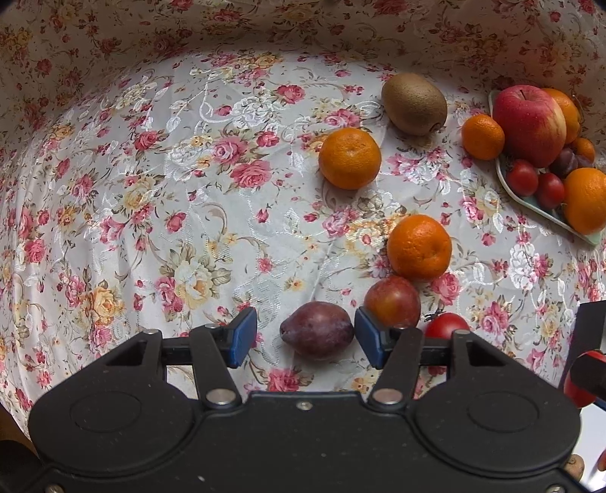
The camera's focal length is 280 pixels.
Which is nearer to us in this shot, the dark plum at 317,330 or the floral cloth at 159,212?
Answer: the dark plum
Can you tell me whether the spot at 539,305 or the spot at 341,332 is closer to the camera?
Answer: the spot at 341,332
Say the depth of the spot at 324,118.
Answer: approx. 8.5 inches
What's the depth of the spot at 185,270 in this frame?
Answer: approx. 7.2 inches
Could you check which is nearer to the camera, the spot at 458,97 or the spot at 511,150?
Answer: the spot at 511,150
